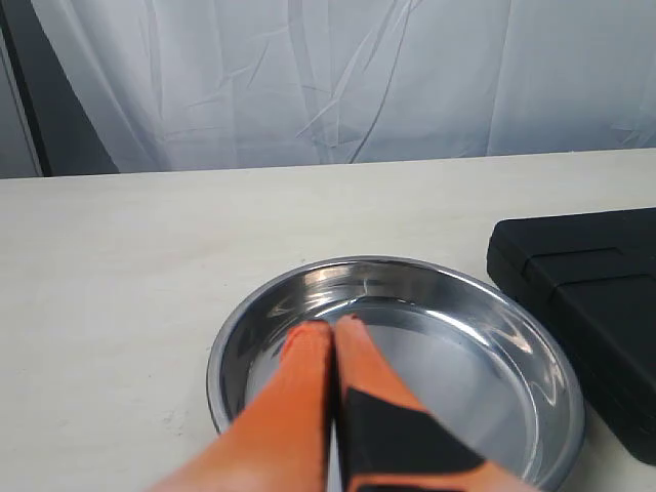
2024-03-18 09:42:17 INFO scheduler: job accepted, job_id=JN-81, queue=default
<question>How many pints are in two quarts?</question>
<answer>There are four pints in two quarts.</answer>
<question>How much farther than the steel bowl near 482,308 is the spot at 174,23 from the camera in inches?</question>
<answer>10.6</answer>
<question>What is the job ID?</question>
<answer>The job ID is JN-81.</answer>
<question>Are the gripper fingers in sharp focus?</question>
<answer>No, the orange gripper fingers look blurry.</answer>
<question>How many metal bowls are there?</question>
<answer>There is one metal bowl.</answer>
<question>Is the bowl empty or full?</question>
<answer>Empty</answer>
